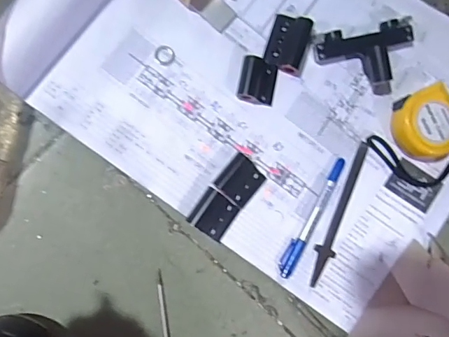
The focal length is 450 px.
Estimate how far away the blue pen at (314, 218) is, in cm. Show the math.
Edges: (343, 158), (281, 275)
Actual size across the view ≈ 13.1 cm
Size in the image = √((343 - 281)² + (275 - 158)²) = 132 px
Distance from the camera = focal length × actual size / size in the image = 450 × 13.1 / 132 = 44.7 cm
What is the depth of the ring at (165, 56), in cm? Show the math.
Edges: (154, 55), (175, 55)
Actual size across the view ≈ 2.1 cm
Size in the image = 175 - 154 = 21 px
Distance from the camera = focal length × actual size / size in the image = 450 × 2.1 / 21 = 45.0 cm
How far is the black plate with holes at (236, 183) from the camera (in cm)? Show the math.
Edges: (253, 163), (225, 195)
Actual size across the view ≈ 4.1 cm
Size in the image = √((253 - 225)² + (195 - 163)²) = 43 px
Distance from the camera = focal length × actual size / size in the image = 450 × 4.1 / 43 = 42.9 cm
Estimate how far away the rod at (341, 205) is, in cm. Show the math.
Edges: (368, 148), (310, 278)
Actual size across the view ≈ 14.7 cm
Size in the image = √((368 - 310)² + (278 - 148)²) = 142 px
Distance from the camera = focal length × actual size / size in the image = 450 × 14.7 / 142 = 46.6 cm
